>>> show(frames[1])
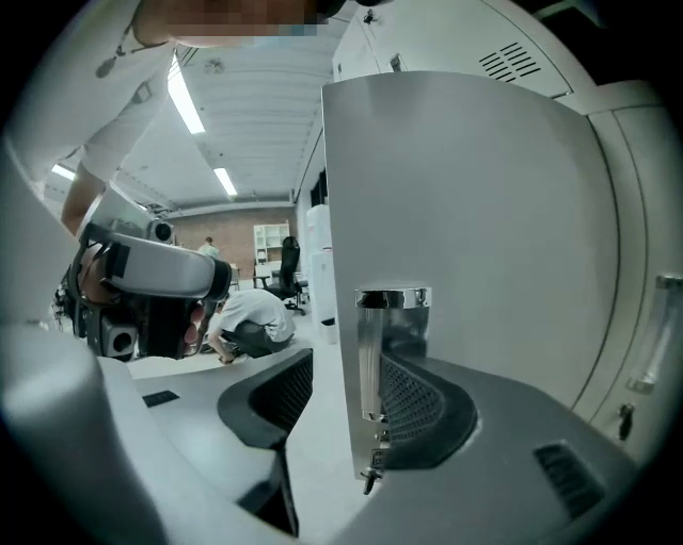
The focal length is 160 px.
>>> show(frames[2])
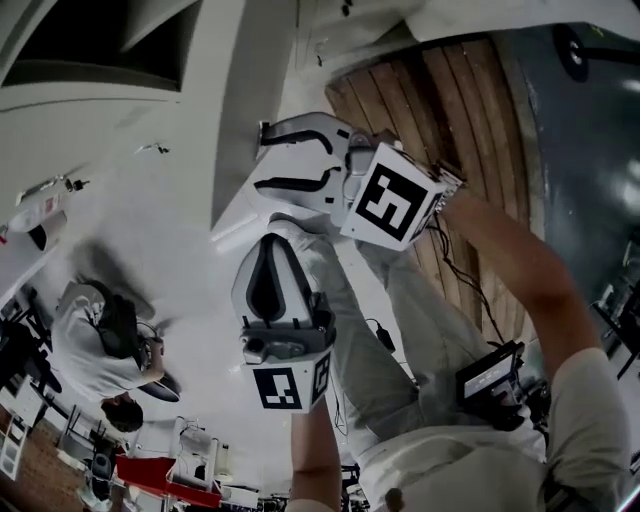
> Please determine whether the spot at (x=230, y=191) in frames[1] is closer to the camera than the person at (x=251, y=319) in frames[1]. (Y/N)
N
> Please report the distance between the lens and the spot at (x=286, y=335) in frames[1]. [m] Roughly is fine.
1.1 metres
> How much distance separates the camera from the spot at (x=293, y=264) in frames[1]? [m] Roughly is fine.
2.2 metres
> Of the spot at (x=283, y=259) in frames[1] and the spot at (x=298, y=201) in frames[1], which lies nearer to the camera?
The spot at (x=283, y=259) in frames[1]
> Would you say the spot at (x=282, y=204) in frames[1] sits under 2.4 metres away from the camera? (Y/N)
N
